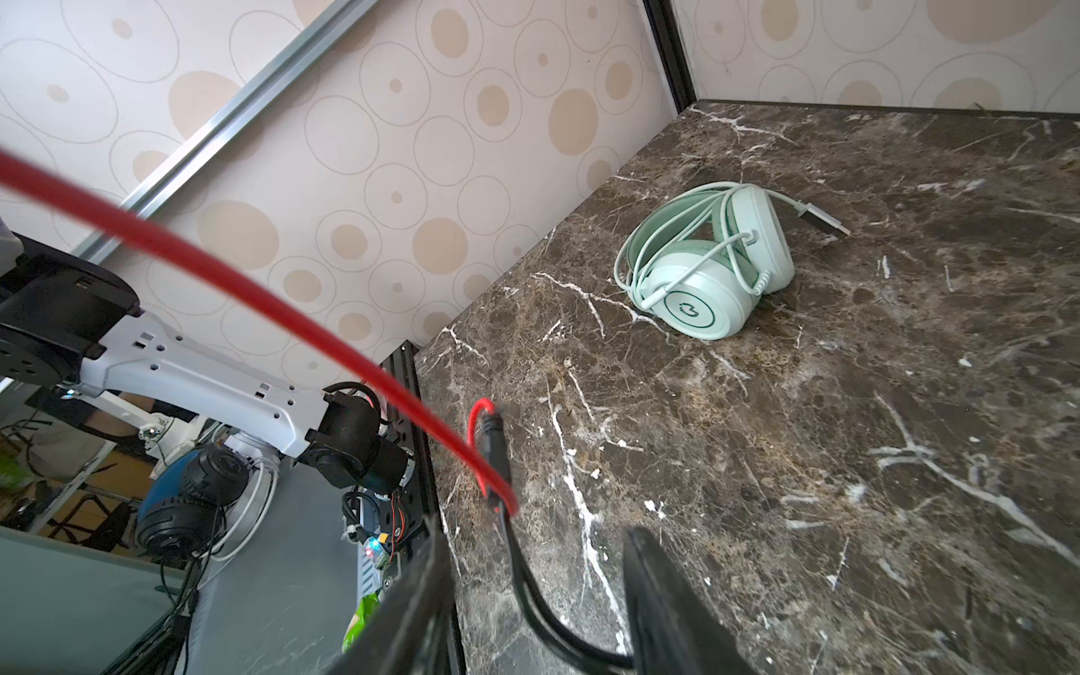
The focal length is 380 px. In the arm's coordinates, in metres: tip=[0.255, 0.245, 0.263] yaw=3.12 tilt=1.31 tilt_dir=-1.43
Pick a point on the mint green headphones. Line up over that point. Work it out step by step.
Mint green headphones: pixel (699, 282)
Spot straight below the gripper: (735, 670)
Offset right in the image ≈ 0.073 m, ignoring height (the point only appears left of the landing spot because of the viewpoint)
Offset up in the image ≈ 0.236 m
Image right, in the arm's axes = (cos(yaw), sin(yaw)) = (cos(3.12), sin(3.12)) = (-1.000, 0.022)
Image up, in the arm's axes = (-sin(yaw), cos(yaw)) = (-0.022, -1.000)
Move = offset right × image right + offset up × image up = 0.073 × (-1.000, 0.022) + 0.236 × (-0.022, -1.000) = (-0.078, -0.234) m
Target = tip + move = (0.255, 0.245) + (-0.078, -0.234) = (0.177, 0.011) m
Length of the move = √((-0.078)² + (-0.234)²) = 0.247 m
Already lined up (within 0.02 m)? 0.247 ≥ 0.02, so no
